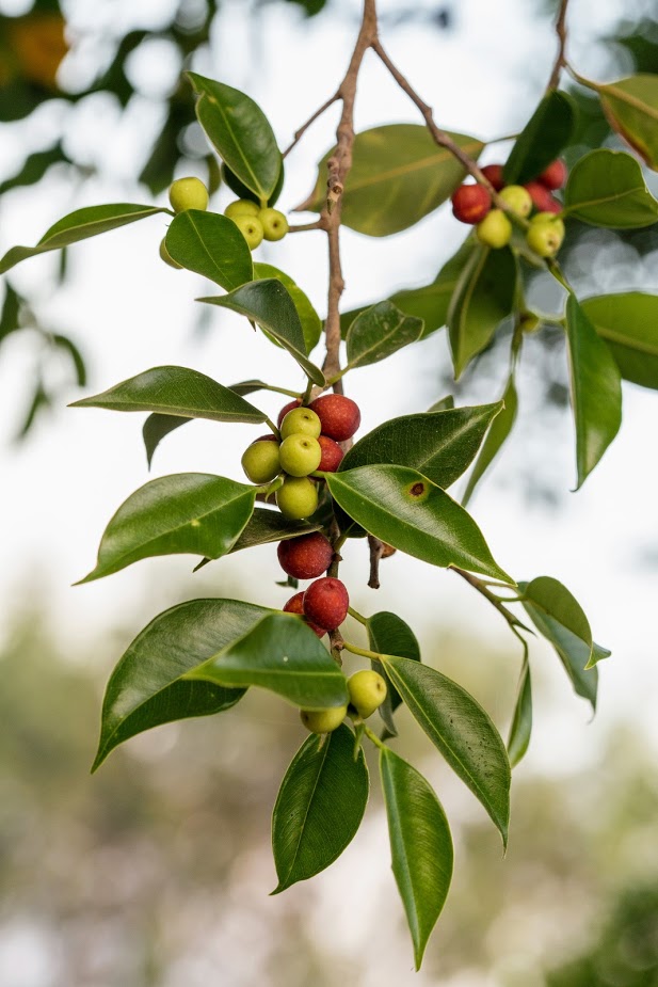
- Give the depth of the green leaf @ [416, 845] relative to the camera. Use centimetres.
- It's roughly 33.1 centimetres from the lens.
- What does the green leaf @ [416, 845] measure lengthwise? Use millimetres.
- 47 millimetres, roughly.
